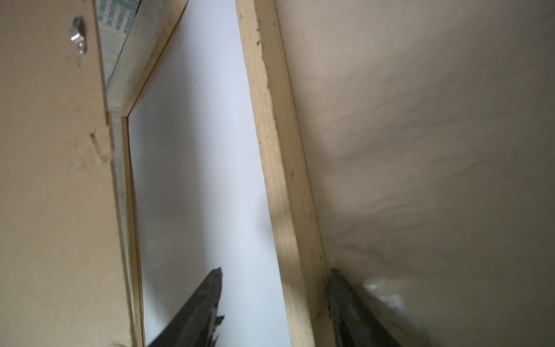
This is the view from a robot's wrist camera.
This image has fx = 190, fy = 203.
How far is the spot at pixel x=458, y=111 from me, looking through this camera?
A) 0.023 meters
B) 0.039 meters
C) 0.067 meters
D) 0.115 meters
C
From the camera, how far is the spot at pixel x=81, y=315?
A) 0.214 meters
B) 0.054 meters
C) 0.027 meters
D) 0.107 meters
D
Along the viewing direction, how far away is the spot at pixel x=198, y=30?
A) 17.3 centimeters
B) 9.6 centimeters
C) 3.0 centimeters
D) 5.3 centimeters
A
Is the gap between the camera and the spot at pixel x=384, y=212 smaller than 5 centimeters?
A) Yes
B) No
B
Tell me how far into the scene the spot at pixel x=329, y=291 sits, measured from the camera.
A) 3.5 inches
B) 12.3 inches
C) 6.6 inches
A
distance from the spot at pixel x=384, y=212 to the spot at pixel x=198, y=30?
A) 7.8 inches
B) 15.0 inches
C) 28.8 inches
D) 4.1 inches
A
